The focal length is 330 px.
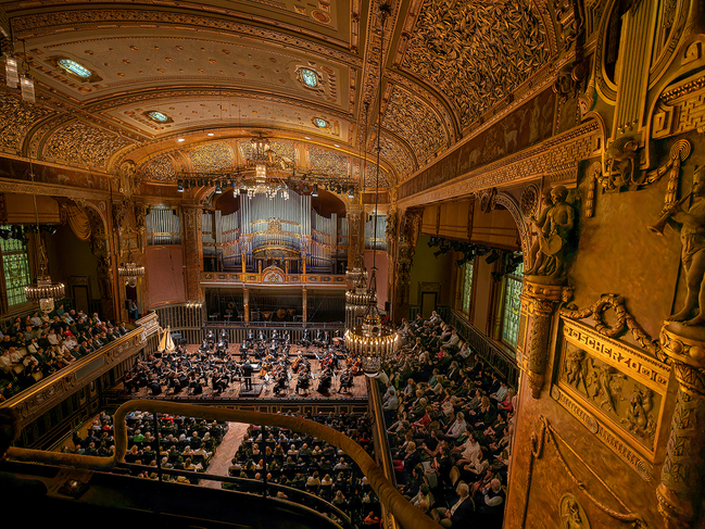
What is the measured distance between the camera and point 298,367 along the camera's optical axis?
12868mm

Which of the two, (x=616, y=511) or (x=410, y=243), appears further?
(x=410, y=243)

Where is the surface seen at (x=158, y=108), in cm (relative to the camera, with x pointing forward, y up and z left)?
(911, 429, 532)

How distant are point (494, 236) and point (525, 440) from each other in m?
4.41

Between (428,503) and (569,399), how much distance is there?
3.27 m

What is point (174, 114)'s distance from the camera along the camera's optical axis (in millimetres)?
9705

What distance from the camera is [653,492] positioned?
204cm

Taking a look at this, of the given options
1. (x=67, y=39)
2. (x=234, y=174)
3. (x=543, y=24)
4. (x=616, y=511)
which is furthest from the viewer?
(x=234, y=174)

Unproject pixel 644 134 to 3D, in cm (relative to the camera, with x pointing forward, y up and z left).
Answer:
(208, 84, -188)

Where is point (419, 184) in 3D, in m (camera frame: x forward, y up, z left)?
(8.97, 2.20, -1.86)

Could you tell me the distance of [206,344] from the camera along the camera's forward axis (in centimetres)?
1527

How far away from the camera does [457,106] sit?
17.1 feet

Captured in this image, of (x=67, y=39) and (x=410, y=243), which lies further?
(x=410, y=243)

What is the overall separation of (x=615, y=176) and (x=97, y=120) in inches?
469

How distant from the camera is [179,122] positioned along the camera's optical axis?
10467mm

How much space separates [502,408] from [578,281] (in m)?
4.99

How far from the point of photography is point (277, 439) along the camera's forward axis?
8607 millimetres

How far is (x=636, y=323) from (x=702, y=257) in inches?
26.5

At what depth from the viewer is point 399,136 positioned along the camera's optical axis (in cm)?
850

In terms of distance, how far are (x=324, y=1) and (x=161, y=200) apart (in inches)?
566

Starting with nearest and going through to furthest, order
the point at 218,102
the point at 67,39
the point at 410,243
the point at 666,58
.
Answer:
the point at 666,58
the point at 67,39
the point at 218,102
the point at 410,243

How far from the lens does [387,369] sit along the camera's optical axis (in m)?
10.3

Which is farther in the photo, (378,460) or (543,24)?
(378,460)
